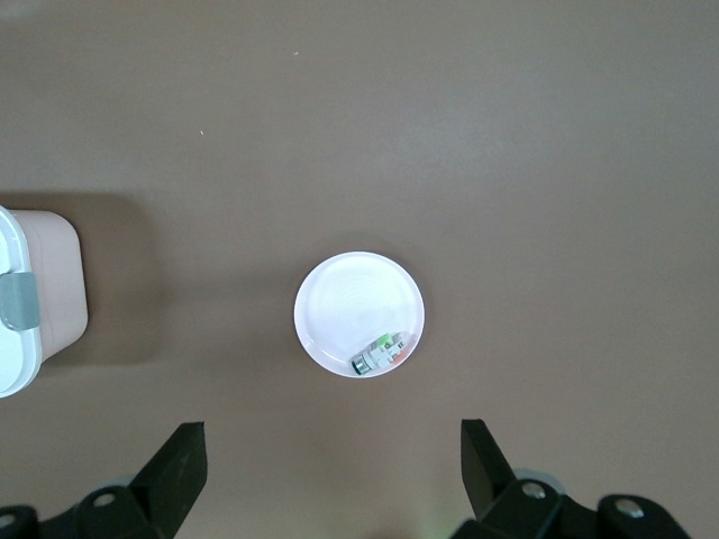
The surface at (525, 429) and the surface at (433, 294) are 25.4 centimeters apart.
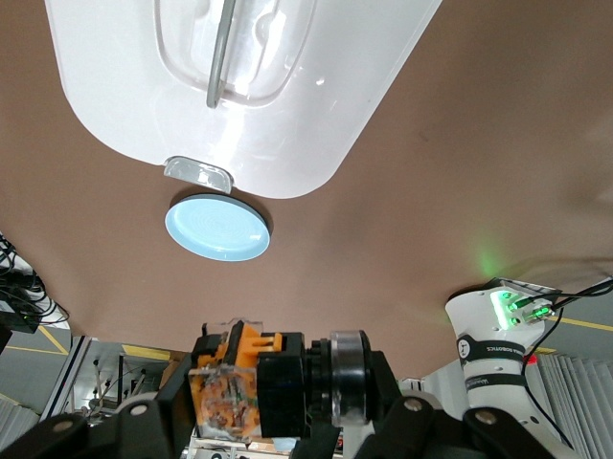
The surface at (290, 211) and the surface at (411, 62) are 31.2 centimeters apart.
